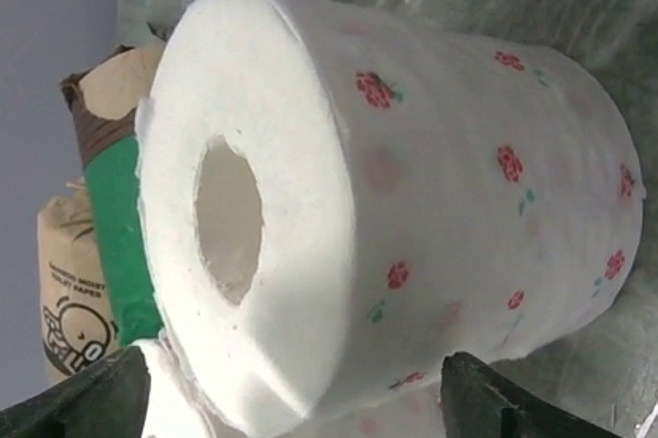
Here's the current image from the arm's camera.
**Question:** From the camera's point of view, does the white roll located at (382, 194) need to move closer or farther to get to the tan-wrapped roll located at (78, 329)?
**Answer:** farther

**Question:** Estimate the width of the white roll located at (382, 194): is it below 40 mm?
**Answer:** no

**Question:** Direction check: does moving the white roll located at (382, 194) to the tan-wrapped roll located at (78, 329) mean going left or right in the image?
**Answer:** left

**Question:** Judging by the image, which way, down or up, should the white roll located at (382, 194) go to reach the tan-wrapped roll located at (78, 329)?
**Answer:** down

